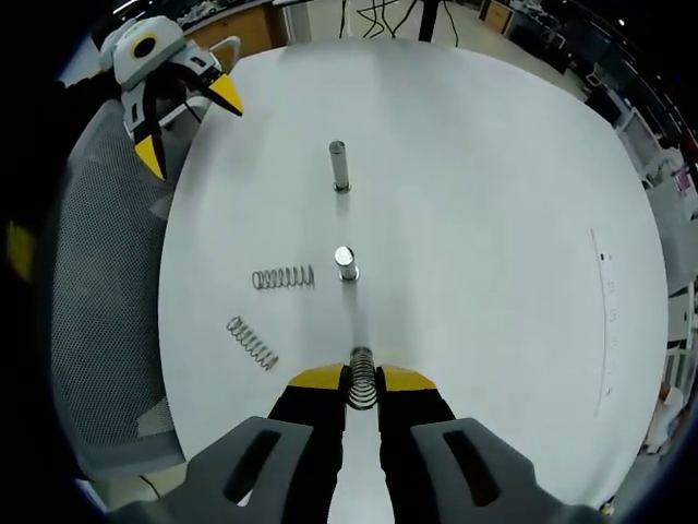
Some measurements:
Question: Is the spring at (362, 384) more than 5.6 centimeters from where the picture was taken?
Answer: yes

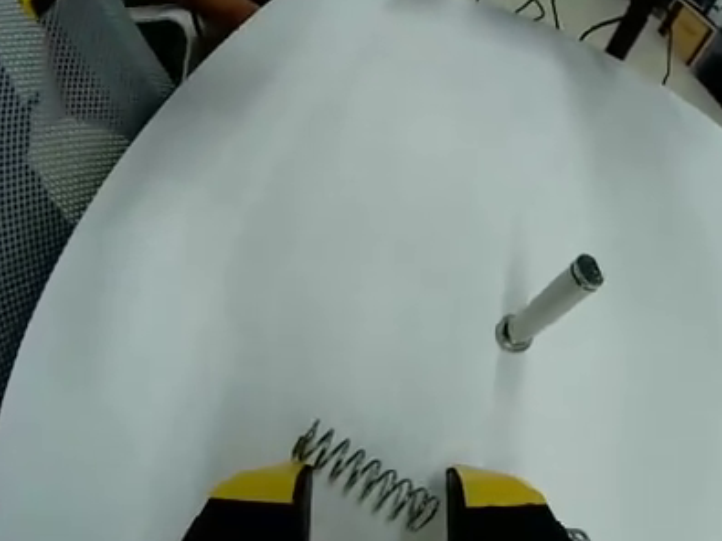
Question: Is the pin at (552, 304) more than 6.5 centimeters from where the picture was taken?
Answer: yes

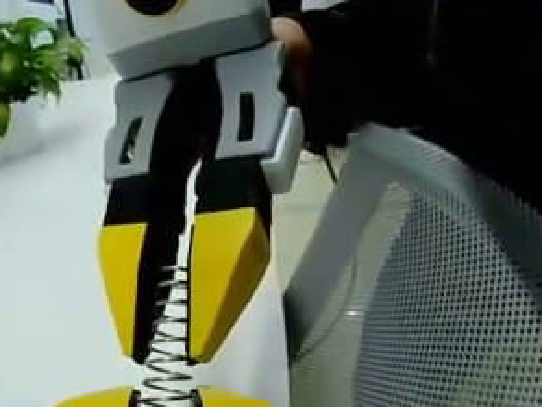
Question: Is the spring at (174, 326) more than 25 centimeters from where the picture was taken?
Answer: no

